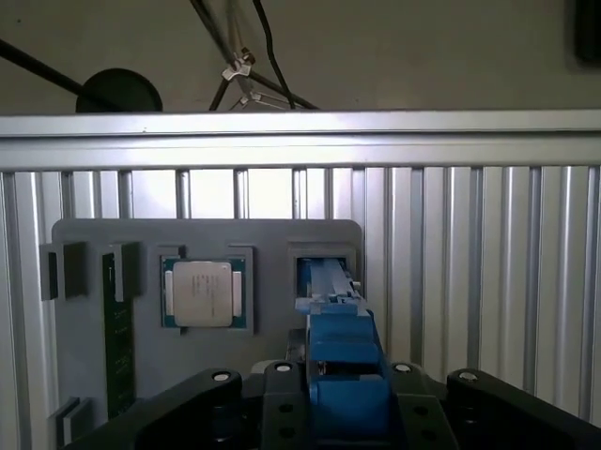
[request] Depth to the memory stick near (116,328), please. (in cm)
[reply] 23.2 cm
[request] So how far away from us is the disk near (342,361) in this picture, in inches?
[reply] 4.4 in
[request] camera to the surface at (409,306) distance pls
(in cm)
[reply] 25.3 cm
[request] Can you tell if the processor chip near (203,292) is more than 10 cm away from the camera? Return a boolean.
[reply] true
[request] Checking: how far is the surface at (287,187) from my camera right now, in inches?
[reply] 9.9 in
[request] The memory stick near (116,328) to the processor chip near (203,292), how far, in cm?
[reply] 5.9 cm
